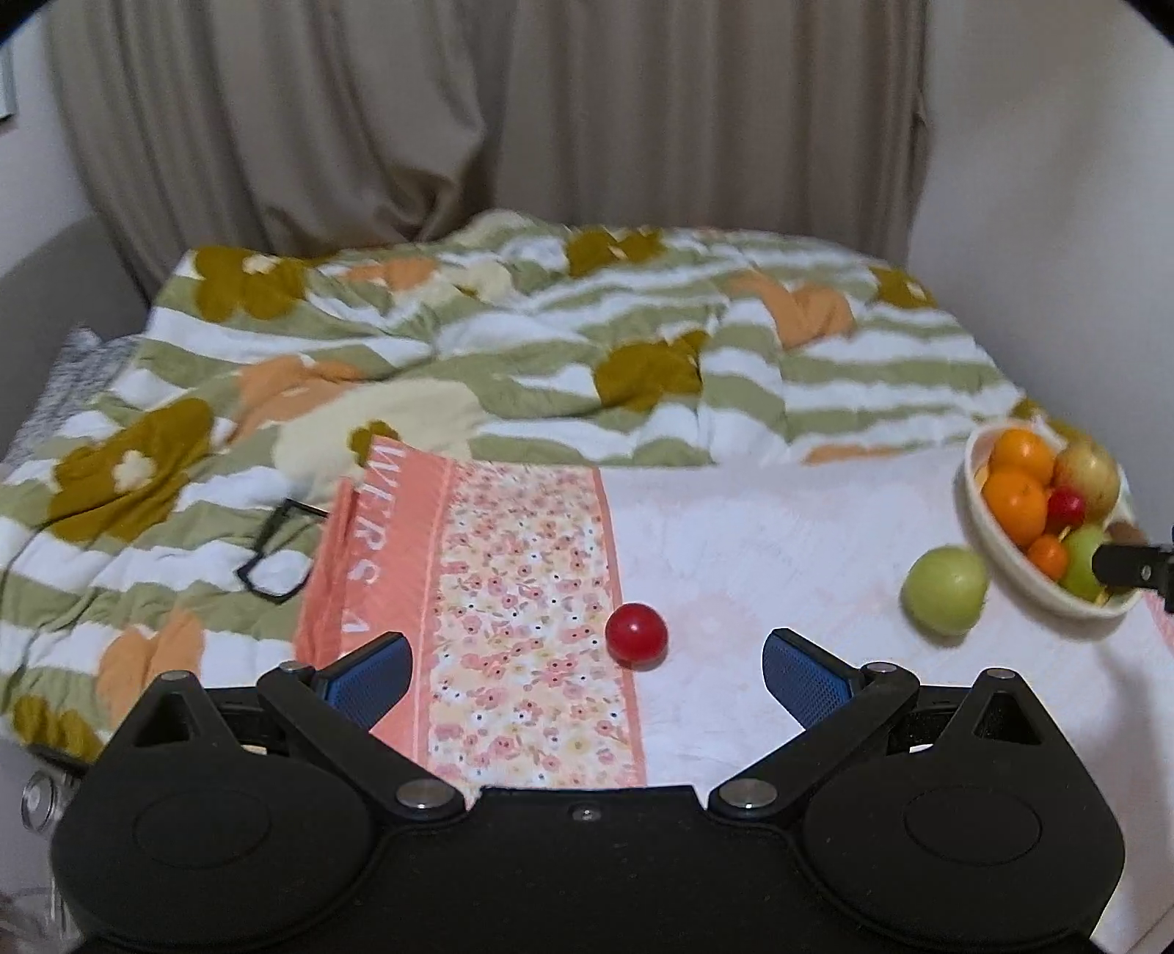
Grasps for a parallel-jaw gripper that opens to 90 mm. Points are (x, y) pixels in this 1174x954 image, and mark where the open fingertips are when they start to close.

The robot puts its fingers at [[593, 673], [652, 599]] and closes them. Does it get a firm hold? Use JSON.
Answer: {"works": true}

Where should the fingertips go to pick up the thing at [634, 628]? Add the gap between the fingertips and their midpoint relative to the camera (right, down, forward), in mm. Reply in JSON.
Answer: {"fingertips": [[586, 636], [685, 646]], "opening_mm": 54, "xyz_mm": [26, 70, 290]}

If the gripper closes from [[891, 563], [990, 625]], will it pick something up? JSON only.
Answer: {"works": true}

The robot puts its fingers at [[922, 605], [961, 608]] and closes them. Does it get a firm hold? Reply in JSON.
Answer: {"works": false, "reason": "too_narrow"}

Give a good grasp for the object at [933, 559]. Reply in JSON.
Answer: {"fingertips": [[896, 561], [981, 642]]}

